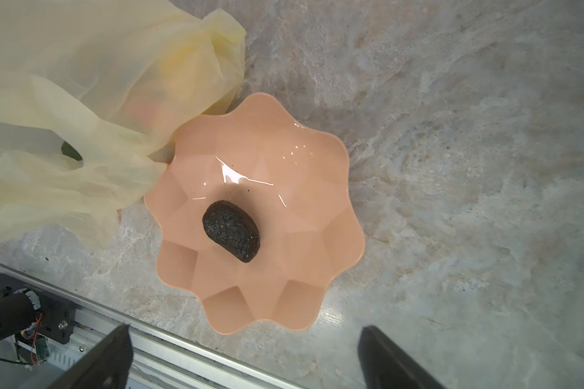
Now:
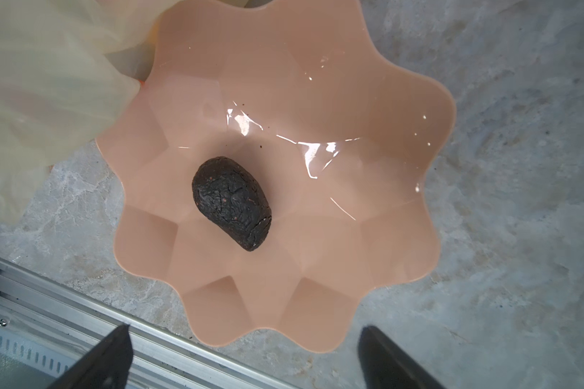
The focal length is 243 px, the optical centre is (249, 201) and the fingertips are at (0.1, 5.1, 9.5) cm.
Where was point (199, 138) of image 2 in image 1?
[207, 191]
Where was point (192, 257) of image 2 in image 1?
[209, 273]
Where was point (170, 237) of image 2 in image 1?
[193, 260]
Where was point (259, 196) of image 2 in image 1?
[246, 222]
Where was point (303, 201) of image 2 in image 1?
[282, 223]
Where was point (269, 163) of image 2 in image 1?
[255, 201]
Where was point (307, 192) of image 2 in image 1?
[284, 216]
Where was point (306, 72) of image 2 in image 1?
[265, 141]
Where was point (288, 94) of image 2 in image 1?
[259, 155]
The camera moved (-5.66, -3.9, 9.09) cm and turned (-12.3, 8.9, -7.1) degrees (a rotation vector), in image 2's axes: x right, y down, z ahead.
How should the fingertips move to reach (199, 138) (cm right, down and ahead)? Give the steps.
In image 1: (207, 191)
Lens distortion: small
With the camera's turn undone = (207, 191) rotated by (12.3, -8.9, 7.1) degrees = (169, 128)
Shift in x = 169 - 199 = -30 px
Pixels from centre = 169 - 249 = -80 px
Depth = (focal length · move right - pixels from centre · move ahead) / shift = (243 · (-5.66) - (-80) · 9.09) / (-30) = (-1375.38 - (-727.2)) / (-30) = -648.18 / (-30) = 21.6 cm
Right of the camera ≈ -4.5 cm
Down from the camera ≈ -5.3 cm
From the fingertips = (right, down, depth) - fingertips = (-4.5, -5.3, 21.6) - (0.1, 5.1, 9.5) = (-4.6, -10.4, 12.1) cm
Would closing now pinch that exact spot? no
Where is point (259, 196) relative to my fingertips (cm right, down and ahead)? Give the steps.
In image 1: (246, 222)
Lens distortion: small
With the camera's turn undone = (246, 222) rotated by (12.3, -8.9, 7.1) degrees = (208, 167)
Shift in x = 208 - 259 = -51 px
Pixels from centre = 208 - 249 = -41 px
Depth = (focal length · move right - pixels from centre · move ahead) / shift = (243 · (-5.66) - (-41) · 9.09) / (-51) = (-1375.38 - (-372.69)) / (-51) = -1002.69 / (-51) = 19.7 cm
Right of the camera = (x - centre x) · depth / focal length = (259 - 249) · 19.7 / 243 = 0.8 cm
Down from the camera = (y - centre y) · depth / focal length = (196 - 201) · 19.7 / 243 = -0.4 cm
From the fingertips = (right, down, depth) - fingertips = (0.8, -0.4, 19.7) - (0.1, 5.1, 9.5) = (0.7, -5.5, 10.2) cm
Would closing now pinch that exact spot? no
